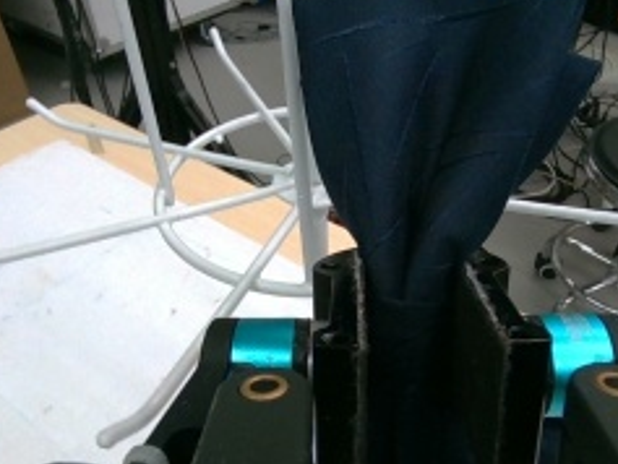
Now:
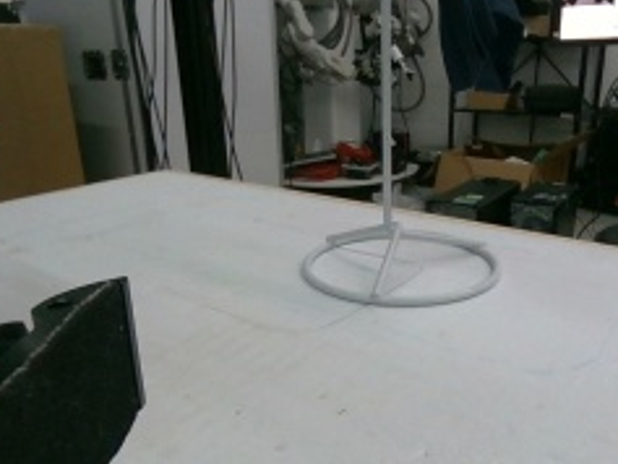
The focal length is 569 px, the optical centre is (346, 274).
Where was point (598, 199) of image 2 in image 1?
[600, 13]
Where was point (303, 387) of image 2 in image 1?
out of view
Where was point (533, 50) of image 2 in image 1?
out of view
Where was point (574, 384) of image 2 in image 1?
out of view
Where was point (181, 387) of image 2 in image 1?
out of view
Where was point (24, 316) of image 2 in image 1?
out of view
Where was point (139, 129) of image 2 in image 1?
out of view
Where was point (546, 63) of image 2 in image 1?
out of view
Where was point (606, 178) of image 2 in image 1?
out of view
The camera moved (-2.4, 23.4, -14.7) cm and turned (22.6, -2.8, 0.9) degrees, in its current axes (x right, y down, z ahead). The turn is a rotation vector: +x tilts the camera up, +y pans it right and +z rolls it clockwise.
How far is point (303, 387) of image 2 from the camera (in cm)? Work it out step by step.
In image 1: out of view, so can't triangulate
Depth ≈ 26.2 cm
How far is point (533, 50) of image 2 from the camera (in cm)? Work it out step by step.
In image 1: out of view, so can't triangulate
Depth ≈ 313.4 cm
